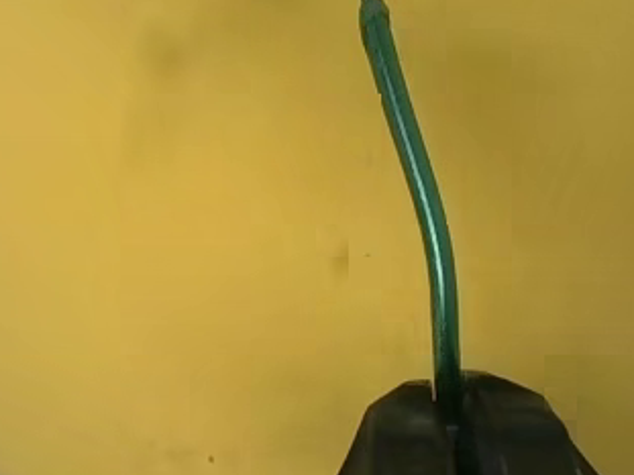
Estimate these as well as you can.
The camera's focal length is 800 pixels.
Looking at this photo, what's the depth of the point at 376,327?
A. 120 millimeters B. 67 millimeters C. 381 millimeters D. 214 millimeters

A. 120 millimeters

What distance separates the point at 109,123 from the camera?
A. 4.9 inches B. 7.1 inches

A. 4.9 inches

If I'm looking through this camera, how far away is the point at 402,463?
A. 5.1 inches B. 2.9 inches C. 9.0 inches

B. 2.9 inches

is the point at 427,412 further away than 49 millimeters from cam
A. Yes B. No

A. Yes

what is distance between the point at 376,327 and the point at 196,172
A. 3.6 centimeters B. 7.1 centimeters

A. 3.6 centimeters

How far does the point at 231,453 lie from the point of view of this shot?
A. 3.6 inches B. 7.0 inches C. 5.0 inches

C. 5.0 inches

